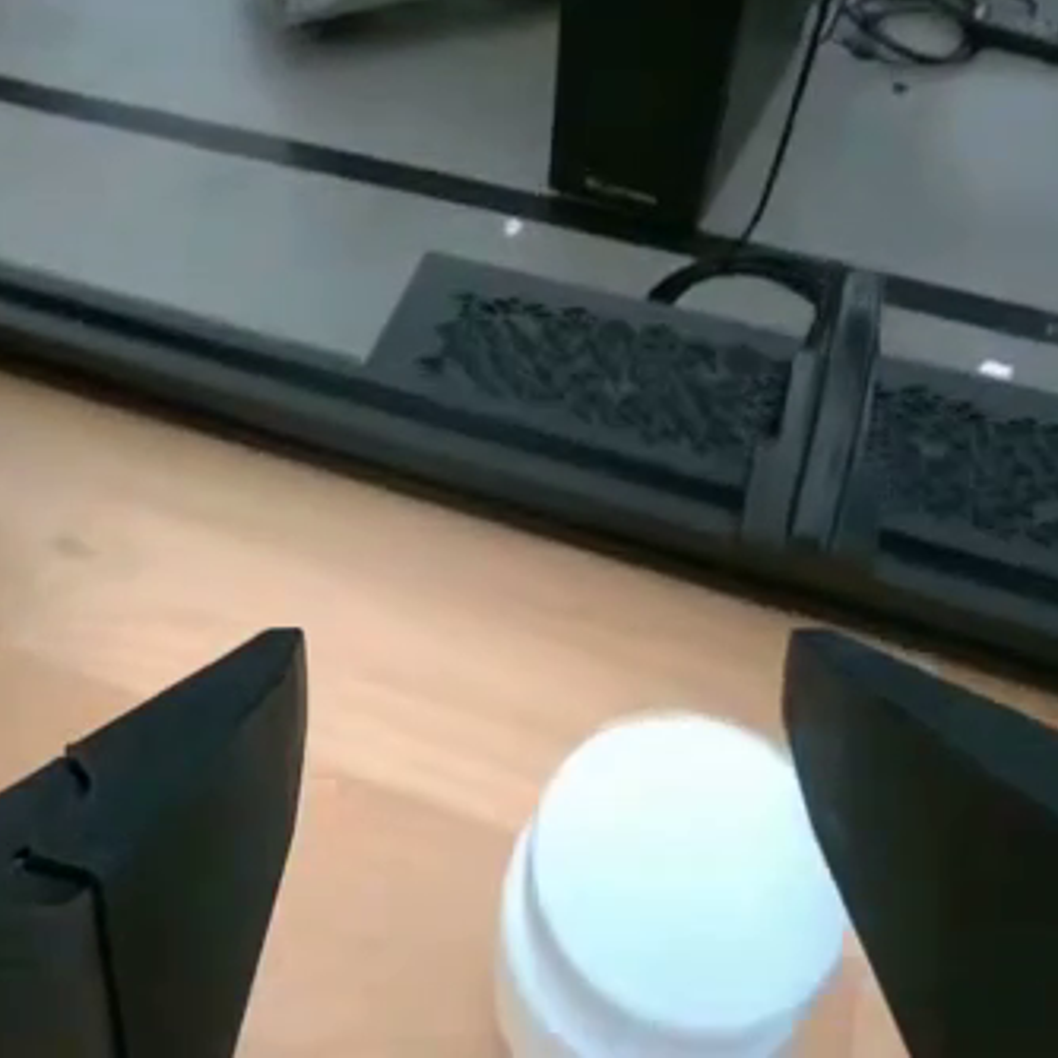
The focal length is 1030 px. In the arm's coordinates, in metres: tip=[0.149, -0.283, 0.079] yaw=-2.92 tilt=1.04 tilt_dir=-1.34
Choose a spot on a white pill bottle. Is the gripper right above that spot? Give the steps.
White pill bottle: pixel (673, 888)
Where the gripper would land: (513, 923)
Offset right in the picture ≈ 0.015 m
Offset up in the picture ≈ -0.017 m, ignoring height (the point only appears above the landing spot because of the viewpoint)
Picture right, in the arm's axes = (cos(yaw), sin(yaw)) = (cos(-2.92), sin(-2.92)) = (-0.976, -0.220)
Picture up, in the arm's axes = (-sin(yaw), cos(yaw)) = (0.220, -0.976)
Move = offset right · picture right + offset up · picture up = 0.015 · (-0.976, -0.220) + (-0.017) · (0.220, -0.976) = (-0.018, 0.013) m
Target = tip + move = (0.149, -0.283) + (-0.018, 0.013) = (0.131, -0.270) m
Length of the move = √((-0.018)² + 0.013²) = 0.022 m
Lined up (within 0.02 m)? 0.022 ≥ 0.02, so no
